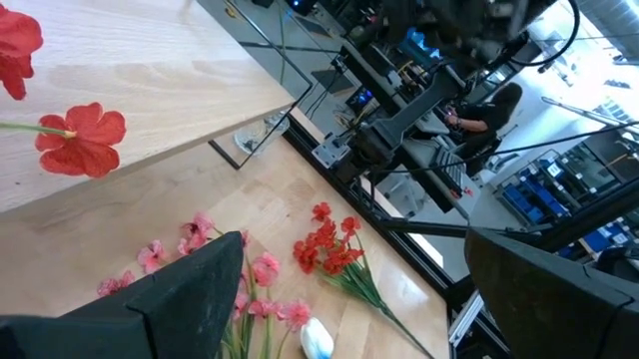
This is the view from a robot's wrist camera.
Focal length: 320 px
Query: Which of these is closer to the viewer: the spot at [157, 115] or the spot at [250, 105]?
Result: the spot at [157, 115]
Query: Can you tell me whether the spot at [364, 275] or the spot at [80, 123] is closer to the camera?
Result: the spot at [80, 123]
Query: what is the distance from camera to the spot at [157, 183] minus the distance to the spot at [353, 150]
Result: roughly -12 inches
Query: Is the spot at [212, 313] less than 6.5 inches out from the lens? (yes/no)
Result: yes
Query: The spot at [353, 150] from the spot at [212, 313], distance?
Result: roughly 24 inches
